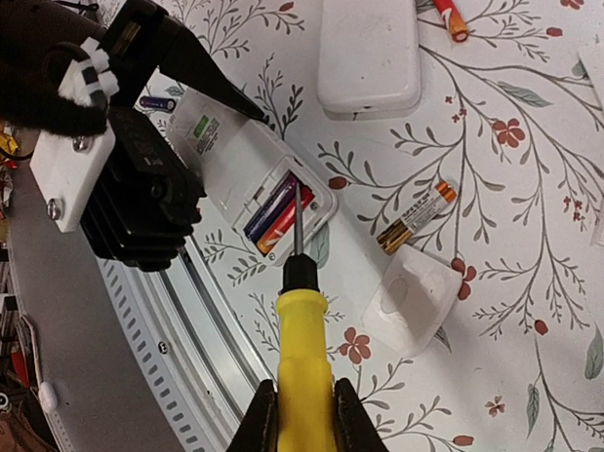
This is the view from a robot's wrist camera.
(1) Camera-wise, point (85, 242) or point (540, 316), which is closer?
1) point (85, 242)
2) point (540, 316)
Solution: 2
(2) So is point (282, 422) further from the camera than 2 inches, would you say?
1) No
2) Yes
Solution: 2
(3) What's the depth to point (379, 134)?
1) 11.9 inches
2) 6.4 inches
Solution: 2
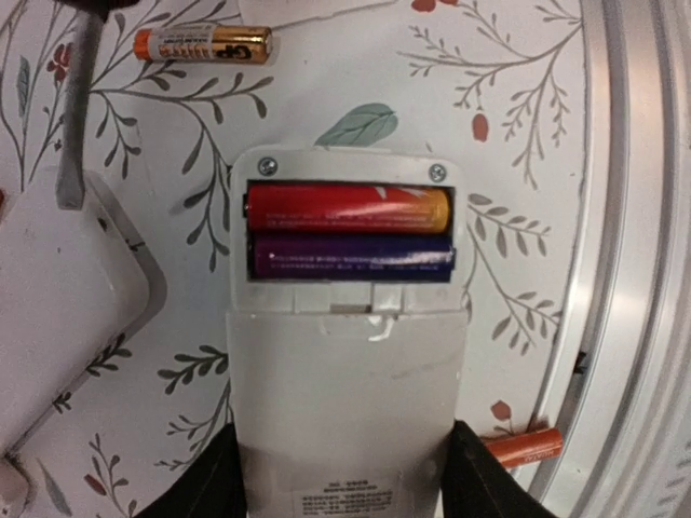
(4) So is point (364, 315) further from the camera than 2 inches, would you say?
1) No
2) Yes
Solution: 2
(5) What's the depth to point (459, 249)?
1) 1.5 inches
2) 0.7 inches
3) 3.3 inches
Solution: 3
